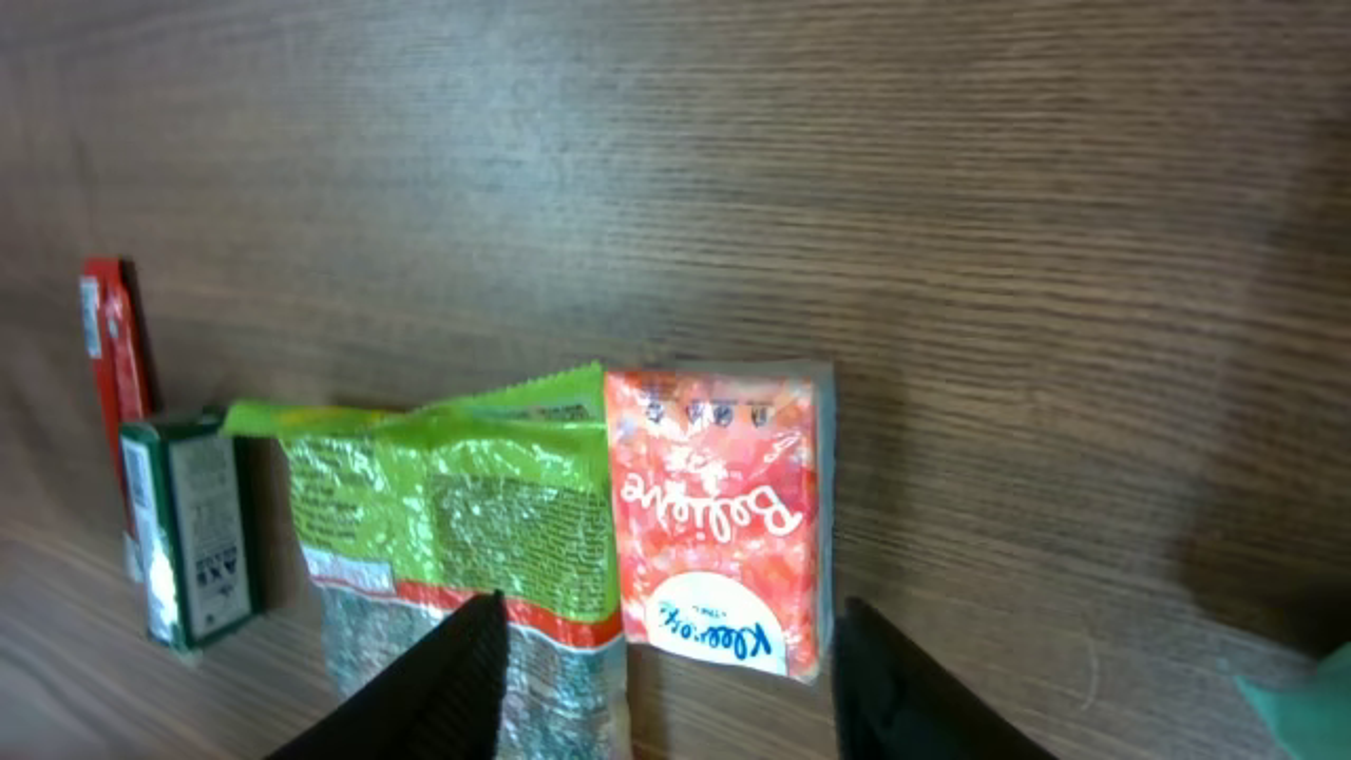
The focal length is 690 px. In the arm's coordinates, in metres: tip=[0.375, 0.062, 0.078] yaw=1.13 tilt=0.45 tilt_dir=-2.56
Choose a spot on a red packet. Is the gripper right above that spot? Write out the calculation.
Red packet: at (720, 435)
Spot straight below the gripper: (775, 488)
Error right in the picture ≈ -0.012 m
Error up in the picture ≈ 0.010 m
Picture right, in the arm's axes = (cos(yaw), sin(yaw)) = (cos(1.13), sin(1.13)) = (0.427, 0.904)
Picture up, in the arm's axes = (-sin(yaw), cos(yaw)) = (-0.904, 0.427)
Move = error right × picture right + error up × picture up = -0.012 × (0.427, 0.904) + 0.010 × (-0.904, 0.427) = (-0.014, -0.007) m
Target = tip + move = (0.375, 0.062) + (-0.014, -0.007) = (0.361, 0.055) m
Length of the move = √((-0.014)² + (-0.007)²) = 0.016 m
Lined up (within 0.02 m)? 0.016 < 0.02, so yes
